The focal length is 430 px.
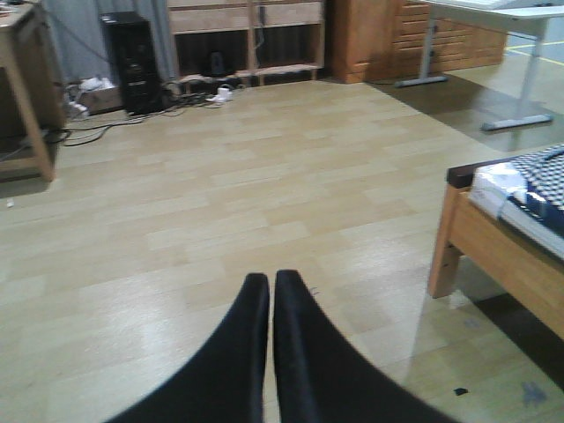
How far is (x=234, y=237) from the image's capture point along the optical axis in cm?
168.7

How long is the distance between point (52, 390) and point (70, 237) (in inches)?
28.35

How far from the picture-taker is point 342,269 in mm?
1502

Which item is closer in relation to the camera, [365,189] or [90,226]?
[90,226]

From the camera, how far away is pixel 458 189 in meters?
1.17

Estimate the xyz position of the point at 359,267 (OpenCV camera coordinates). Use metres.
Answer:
(0.302, 0.252, 1.509)

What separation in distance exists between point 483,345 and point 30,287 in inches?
55.88

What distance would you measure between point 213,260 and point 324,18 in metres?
2.49

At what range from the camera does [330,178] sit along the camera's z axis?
2.09 metres

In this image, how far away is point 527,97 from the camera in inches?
99.49

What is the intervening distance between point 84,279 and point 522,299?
131.9 centimetres

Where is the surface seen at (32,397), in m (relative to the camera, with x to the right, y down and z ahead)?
(-0.611, 0.514, 1.113)

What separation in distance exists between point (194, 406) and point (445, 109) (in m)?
3.10

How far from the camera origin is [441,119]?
2732mm

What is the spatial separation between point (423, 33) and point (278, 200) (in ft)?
7.49

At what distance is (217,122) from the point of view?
9.193 feet

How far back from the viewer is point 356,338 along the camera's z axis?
1242 mm

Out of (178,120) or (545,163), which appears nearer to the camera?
(545,163)

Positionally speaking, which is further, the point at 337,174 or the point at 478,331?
the point at 337,174

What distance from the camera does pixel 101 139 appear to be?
2.61 metres

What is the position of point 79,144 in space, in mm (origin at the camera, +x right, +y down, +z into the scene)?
(-1123, -295, 2549)

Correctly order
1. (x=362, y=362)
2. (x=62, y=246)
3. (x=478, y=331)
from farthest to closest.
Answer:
(x=62, y=246) > (x=478, y=331) > (x=362, y=362)

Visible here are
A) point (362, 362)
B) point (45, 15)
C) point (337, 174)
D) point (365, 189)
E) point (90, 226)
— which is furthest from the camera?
point (45, 15)
